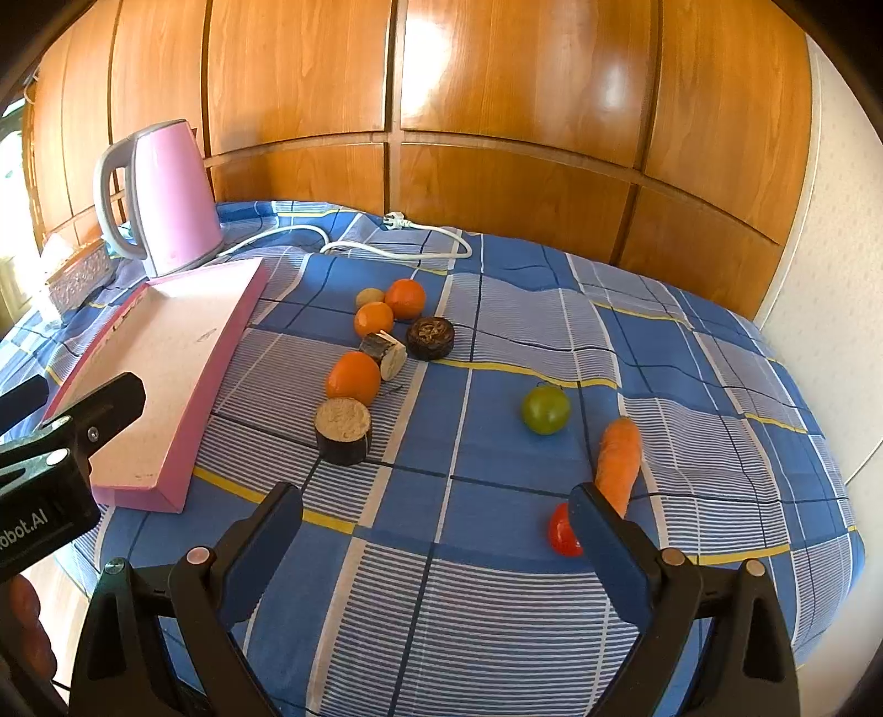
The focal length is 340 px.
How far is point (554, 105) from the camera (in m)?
0.34
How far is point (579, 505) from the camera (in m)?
0.10
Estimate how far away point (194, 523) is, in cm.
14.7
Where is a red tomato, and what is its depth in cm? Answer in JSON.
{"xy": [562, 539], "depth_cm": 15.3}
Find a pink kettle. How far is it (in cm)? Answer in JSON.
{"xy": [170, 202], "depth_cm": 30.4}
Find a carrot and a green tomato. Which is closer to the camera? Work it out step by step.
Carrot: pixel (621, 442), depth ≈ 18.9 cm
Green tomato: pixel (544, 407), depth ≈ 20.9 cm
Depths: 18.9 < 20.9
Closer to the camera: carrot
